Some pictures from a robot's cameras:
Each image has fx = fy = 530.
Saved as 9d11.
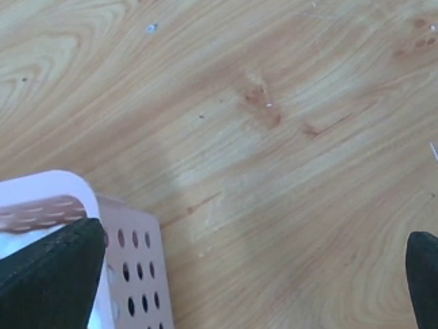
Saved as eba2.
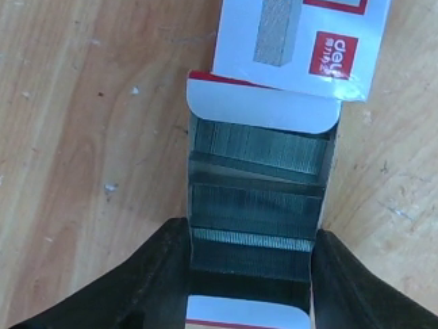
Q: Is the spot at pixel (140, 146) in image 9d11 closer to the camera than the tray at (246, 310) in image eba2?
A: No
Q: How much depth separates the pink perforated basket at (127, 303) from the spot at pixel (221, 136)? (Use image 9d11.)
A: 6.2 cm
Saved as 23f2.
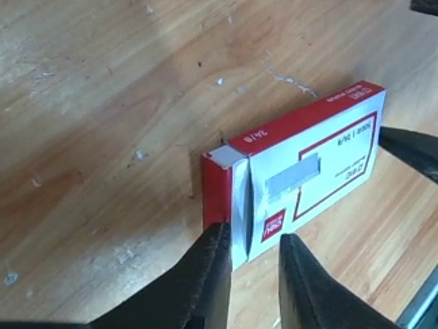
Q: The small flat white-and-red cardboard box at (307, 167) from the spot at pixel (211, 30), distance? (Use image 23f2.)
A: 5.5 cm
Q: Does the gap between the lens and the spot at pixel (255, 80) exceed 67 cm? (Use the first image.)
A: No
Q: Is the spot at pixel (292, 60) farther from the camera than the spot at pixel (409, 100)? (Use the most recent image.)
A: No
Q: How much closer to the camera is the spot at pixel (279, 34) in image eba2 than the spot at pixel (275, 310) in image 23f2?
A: 9.1 cm
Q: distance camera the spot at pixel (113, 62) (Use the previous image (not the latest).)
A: 14.3 cm
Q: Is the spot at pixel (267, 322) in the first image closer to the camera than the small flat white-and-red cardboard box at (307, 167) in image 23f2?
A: No
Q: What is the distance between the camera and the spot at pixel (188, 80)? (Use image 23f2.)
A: 13.2 cm
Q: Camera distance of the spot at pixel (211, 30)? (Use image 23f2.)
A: 13.1 cm
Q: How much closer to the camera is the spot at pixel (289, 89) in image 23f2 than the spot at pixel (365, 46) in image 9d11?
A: 10.7 cm
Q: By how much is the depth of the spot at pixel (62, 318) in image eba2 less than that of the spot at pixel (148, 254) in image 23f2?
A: 6.4 cm
